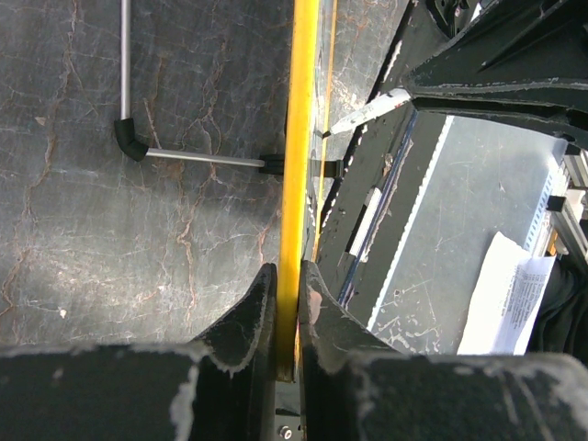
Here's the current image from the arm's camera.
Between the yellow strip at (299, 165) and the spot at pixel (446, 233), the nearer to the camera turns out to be the yellow strip at (299, 165).
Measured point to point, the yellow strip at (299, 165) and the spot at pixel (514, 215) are sixty-two centimetres apart.
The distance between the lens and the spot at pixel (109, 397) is three centimetres.
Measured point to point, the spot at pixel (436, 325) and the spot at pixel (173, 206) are forty centimetres apart.
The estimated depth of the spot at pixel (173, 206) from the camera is twenty-six centimetres.
